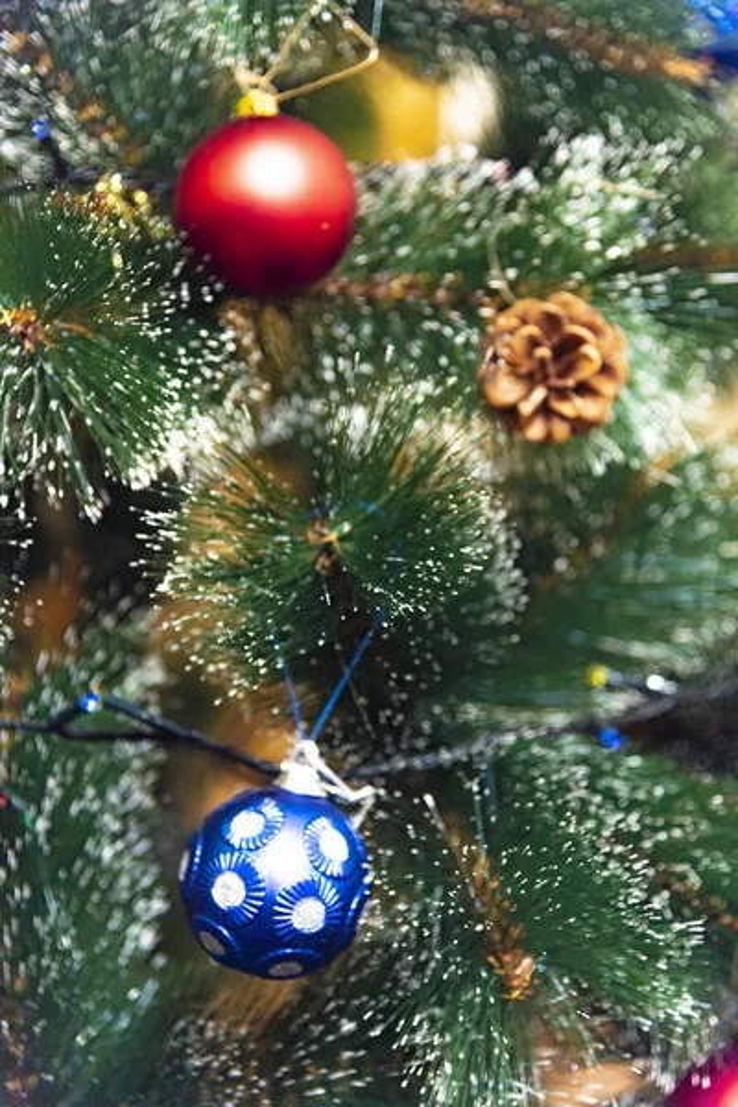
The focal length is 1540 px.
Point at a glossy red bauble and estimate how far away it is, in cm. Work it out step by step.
Location: (266, 203)
Edge pixels: (214, 131), (318, 279)
Size in the image = √((318 − 214)² + (279 − 131)²) = 181 px
Actual size ≈ 5.8 cm
Depth = focal length × actual size ÷ size in the image = 1540 × 5.8 ÷ 181 = 49.3 cm
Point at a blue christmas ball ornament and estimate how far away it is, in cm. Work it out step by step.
Location: (275, 882)
Edge pixels: (229, 967), (321, 797)
Size in the image = √((321 − 229)² + (967 − 797)²) = 193 px
Actual size ≈ 5.8 cm
Depth = focal length × actual size ÷ size in the image = 1540 × 5.8 ÷ 193 = 46.3 cm
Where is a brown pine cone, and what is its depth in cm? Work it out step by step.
Location: (552, 368)
Edge pixels: (523, 436), (583, 301)
Size in the image = √((583 − 523)² + (436 − 301)²) = 148 px
Actual size ≈ 5.2 cm
Depth = focal length × actual size ÷ size in the image = 1540 × 5.2 ÷ 148 = 54.1 cm
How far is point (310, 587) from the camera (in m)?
0.49
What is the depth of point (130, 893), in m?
0.55
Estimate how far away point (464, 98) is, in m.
0.64
